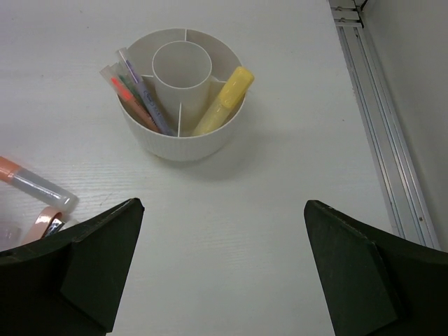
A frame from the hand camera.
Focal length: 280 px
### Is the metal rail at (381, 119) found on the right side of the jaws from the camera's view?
yes

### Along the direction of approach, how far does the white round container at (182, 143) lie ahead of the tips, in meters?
0.127

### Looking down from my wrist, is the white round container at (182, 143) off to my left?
yes

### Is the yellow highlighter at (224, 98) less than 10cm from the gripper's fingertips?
no

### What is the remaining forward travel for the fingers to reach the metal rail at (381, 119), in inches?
11.2

